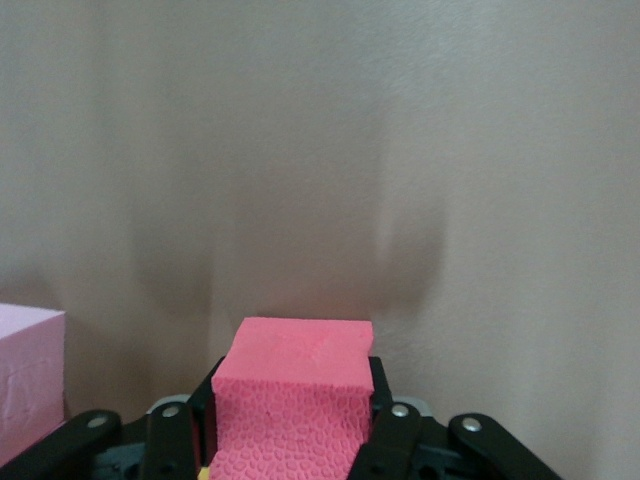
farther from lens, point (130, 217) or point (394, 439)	point (130, 217)
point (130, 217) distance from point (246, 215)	5.7 cm
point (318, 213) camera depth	17.8 cm
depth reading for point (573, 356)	17.7 cm
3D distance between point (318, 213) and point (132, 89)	10.3 cm
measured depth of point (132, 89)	17.7 cm
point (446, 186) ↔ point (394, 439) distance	11.2 cm
